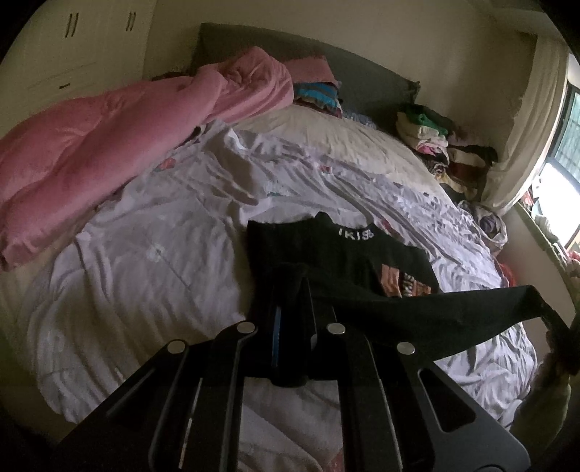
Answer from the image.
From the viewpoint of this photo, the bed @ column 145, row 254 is 0.287 m away.
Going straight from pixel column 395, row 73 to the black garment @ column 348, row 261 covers 2.277 m.
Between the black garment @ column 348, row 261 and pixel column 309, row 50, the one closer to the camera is the black garment @ column 348, row 261.
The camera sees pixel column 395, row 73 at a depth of 1.635 m.
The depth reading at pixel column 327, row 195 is 0.551 m.
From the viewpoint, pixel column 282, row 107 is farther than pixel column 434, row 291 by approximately 0.836 m.
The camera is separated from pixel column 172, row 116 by 0.479 m.
